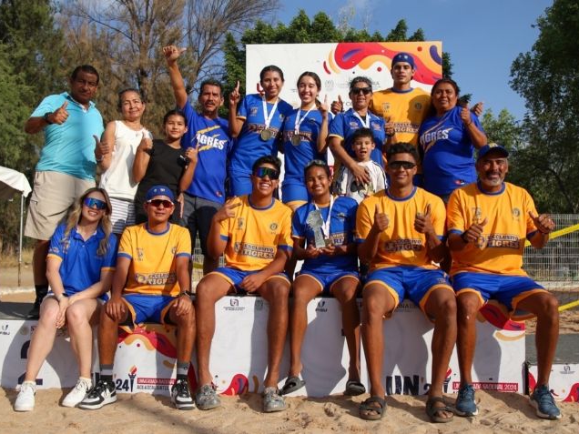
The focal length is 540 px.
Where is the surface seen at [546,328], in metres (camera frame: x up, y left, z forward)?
(-0.81, -1.87, 3.94)

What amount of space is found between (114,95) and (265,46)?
50.9 feet

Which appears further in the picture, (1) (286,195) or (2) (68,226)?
(1) (286,195)

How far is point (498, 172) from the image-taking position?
4.40 meters

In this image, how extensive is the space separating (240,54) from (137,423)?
2464cm

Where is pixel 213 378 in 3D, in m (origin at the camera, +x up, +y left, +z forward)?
(-1.32, 0.62, 4.43)

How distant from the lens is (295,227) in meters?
4.73

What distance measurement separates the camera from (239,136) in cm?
573

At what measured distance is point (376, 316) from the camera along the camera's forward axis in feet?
12.9

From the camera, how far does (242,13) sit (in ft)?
92.8

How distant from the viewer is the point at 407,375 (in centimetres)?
438

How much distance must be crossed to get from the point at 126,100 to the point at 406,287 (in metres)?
3.21

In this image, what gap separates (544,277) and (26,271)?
15.2m

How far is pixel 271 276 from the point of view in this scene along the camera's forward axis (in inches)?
176

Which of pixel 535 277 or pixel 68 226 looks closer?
pixel 68 226

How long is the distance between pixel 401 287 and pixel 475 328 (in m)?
0.62

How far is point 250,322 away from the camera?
444 centimetres

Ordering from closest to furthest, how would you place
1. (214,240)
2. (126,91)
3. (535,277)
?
(214,240) < (126,91) < (535,277)

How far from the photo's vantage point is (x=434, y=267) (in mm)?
4472

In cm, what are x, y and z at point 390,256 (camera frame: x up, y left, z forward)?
(-32, -82, 440)

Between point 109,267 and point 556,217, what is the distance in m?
12.4

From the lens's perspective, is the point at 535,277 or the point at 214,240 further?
the point at 535,277

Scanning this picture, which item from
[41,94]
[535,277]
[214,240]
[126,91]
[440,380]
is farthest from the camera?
[41,94]
